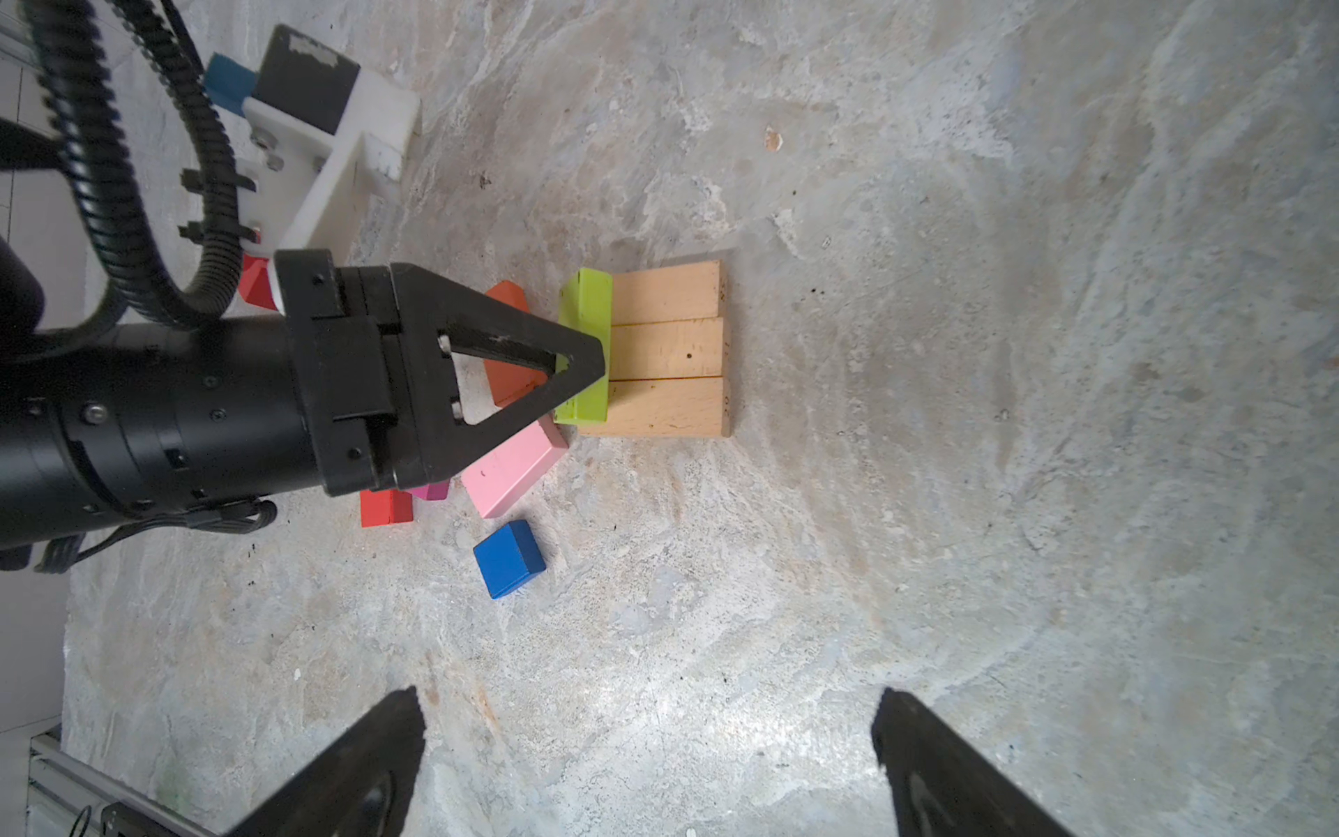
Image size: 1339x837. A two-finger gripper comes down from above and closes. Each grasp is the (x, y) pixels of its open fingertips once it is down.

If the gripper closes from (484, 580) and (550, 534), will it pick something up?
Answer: Yes

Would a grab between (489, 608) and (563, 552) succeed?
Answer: Yes

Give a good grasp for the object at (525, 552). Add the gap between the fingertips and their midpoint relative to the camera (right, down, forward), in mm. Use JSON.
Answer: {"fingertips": [[469, 515], [570, 601]], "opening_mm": 81, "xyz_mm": [-72, 55, 262]}

